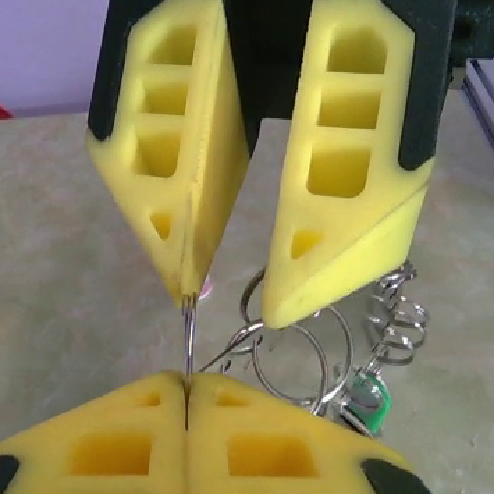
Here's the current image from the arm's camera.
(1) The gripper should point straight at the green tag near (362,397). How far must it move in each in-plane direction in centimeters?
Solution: right by 10.4 centimetres / down by 19.1 centimetres
